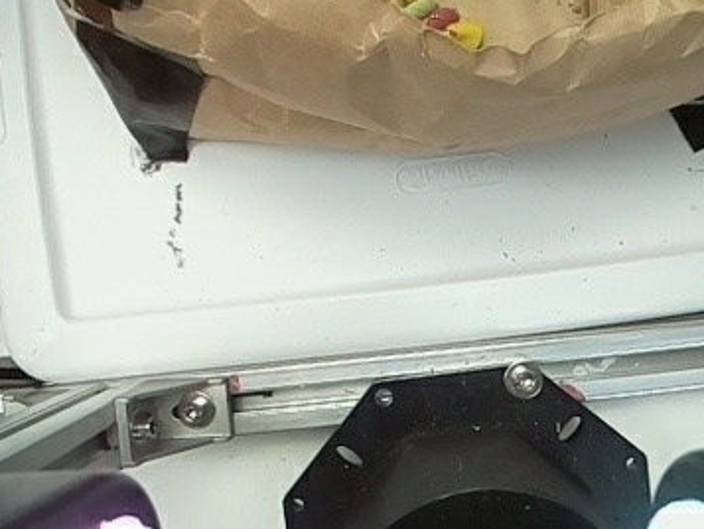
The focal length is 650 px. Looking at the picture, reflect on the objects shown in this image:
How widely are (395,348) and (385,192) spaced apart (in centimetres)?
7.0

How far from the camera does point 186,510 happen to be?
1.007ft

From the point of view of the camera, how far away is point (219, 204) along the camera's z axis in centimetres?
29.7

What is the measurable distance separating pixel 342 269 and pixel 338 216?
0.94 inches

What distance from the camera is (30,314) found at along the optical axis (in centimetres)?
29.9

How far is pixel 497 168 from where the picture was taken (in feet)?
0.947

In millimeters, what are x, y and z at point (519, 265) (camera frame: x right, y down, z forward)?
(74, 0, 286)

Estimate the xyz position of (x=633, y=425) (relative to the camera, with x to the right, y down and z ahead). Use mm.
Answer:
(127, 72, 283)

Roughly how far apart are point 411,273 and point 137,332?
0.126 meters

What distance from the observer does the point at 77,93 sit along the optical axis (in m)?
0.302

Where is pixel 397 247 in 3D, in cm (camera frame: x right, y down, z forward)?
(2.0, -0.8, 29.1)

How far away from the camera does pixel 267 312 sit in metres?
0.295

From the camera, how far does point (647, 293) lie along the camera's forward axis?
281mm

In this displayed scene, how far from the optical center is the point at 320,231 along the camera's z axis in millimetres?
294

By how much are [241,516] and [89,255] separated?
14.0cm

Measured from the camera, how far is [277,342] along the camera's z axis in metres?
0.295

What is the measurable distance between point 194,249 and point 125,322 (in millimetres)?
45
